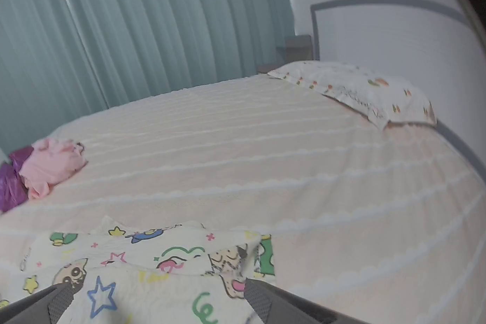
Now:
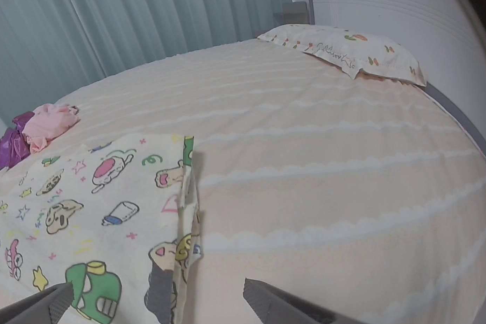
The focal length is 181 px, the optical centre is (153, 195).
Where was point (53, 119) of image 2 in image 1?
[57, 161]
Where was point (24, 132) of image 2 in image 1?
[22, 173]
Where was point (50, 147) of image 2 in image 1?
[53, 196]
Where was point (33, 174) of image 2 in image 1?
[39, 254]
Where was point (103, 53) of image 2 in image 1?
[106, 82]
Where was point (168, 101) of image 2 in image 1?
[202, 155]
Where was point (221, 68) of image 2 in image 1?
[246, 112]
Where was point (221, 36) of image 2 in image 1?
[225, 70]
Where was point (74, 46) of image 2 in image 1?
[76, 72]
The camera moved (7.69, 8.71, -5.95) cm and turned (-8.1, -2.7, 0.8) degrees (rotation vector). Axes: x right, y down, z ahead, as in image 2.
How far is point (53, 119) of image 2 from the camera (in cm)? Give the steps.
Same point in image 1: (57, 161)
Lens distortion: too large to triangulate
Estimated depth: about 49.6 cm
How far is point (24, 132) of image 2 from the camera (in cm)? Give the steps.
Same point in image 1: (22, 173)
Lens distortion: too large to triangulate
Estimated depth: about 48.3 cm
